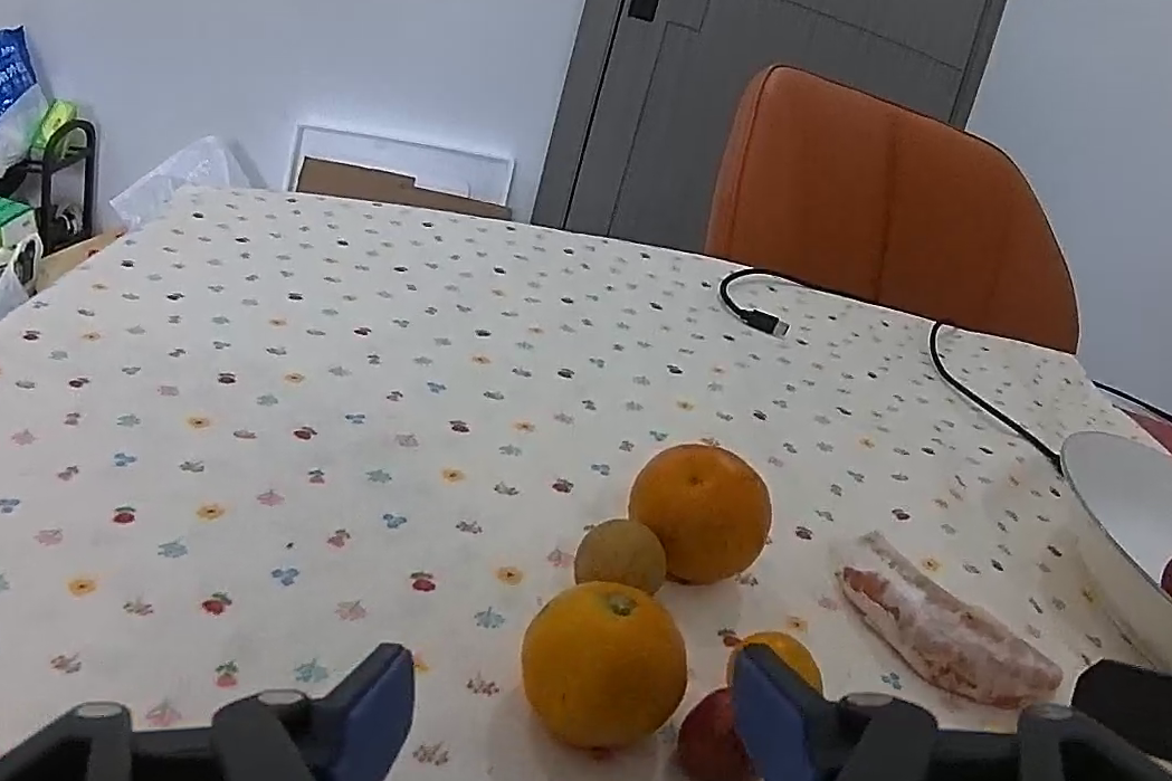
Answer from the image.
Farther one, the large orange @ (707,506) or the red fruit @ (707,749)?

The large orange.

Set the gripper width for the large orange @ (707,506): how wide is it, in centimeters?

3.5 cm.

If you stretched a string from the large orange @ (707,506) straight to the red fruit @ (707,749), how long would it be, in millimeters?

77 mm.

